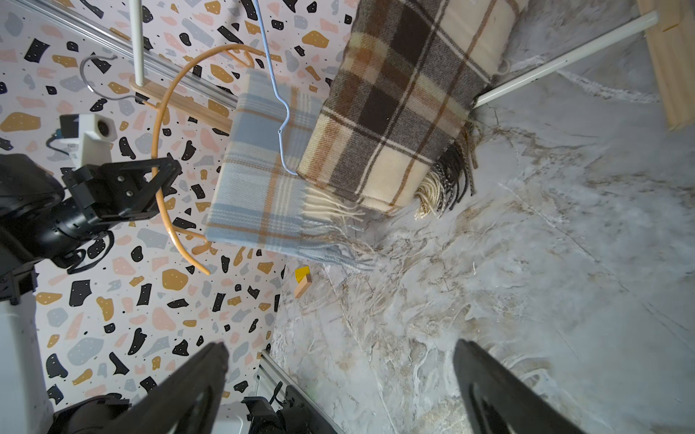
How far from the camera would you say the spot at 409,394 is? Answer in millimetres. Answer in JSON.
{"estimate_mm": 373}
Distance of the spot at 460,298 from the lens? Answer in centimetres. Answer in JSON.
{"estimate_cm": 34.4}
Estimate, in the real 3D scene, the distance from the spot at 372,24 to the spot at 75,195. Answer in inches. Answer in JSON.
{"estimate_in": 15.7}
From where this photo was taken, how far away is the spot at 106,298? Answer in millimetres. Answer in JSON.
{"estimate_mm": 607}
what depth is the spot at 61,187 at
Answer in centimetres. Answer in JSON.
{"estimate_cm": 32.4}
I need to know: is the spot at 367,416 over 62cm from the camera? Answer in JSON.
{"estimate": false}
